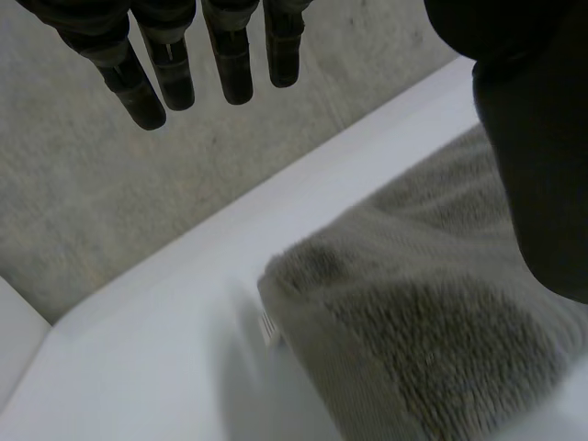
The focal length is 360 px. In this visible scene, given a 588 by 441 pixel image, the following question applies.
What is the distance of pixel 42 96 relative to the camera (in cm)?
48.1

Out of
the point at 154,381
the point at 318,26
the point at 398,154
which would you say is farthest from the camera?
the point at 318,26

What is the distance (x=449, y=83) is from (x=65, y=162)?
1.907 feet

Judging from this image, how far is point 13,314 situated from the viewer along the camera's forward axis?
470mm

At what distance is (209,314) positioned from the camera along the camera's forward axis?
13.16 inches

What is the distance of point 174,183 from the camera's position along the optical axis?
562 millimetres

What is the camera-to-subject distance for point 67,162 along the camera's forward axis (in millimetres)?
506

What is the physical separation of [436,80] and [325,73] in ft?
0.625

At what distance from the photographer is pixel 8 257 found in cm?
50.4

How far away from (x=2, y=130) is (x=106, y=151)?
124mm

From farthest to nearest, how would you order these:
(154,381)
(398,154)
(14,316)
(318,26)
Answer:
1. (318,26)
2. (14,316)
3. (398,154)
4. (154,381)

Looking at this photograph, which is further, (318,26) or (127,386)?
(318,26)

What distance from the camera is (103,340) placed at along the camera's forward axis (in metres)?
0.397

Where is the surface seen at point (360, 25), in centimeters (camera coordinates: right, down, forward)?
(11.3, -34.3, 61.8)

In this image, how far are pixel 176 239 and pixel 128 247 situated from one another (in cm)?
7.3

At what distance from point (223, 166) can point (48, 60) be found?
27.0 centimetres

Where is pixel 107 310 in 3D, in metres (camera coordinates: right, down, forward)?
(-0.245, 0.113, 0.467)

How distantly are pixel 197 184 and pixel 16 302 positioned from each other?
0.975 feet

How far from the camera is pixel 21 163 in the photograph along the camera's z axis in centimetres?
48.7

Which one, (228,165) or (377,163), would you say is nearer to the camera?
(377,163)

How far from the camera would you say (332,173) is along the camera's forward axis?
473 millimetres

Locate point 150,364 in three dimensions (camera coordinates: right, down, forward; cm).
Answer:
(-12.8, 12.4, 31.7)

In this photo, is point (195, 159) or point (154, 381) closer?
point (154, 381)
